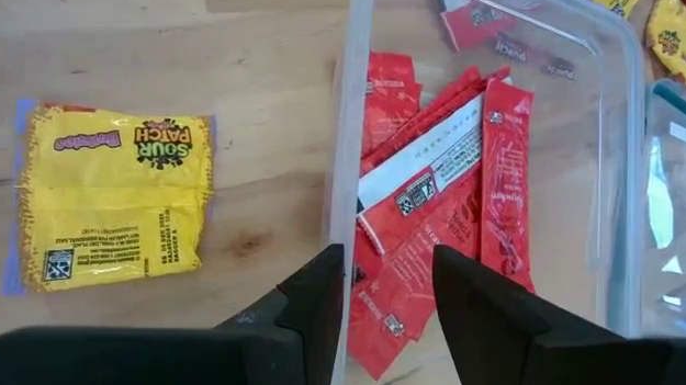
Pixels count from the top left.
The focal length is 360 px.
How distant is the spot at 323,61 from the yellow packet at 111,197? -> Straight line: 13.2 centimeters.
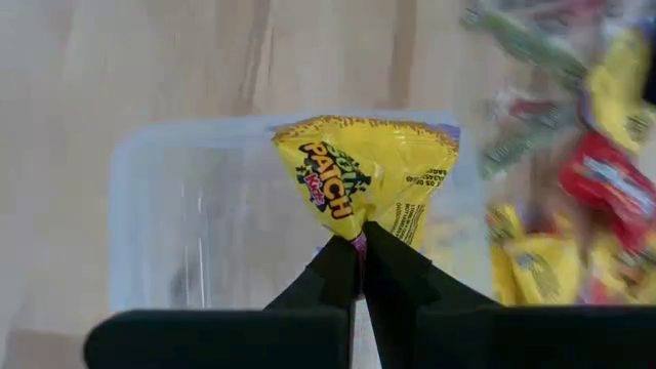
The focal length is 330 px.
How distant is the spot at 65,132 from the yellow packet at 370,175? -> Straight line: 21.2 centimeters.
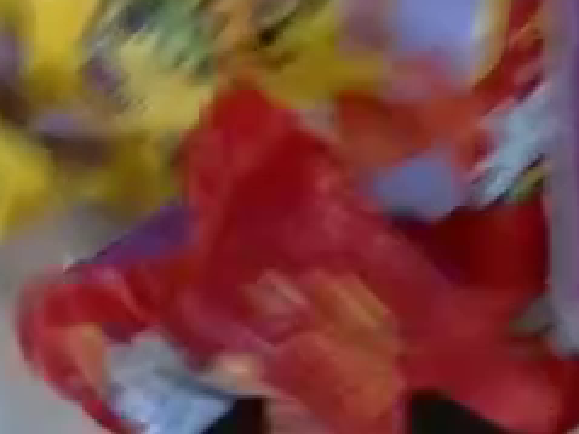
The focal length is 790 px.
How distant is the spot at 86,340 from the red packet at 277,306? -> Straight line: 3.3 centimeters.
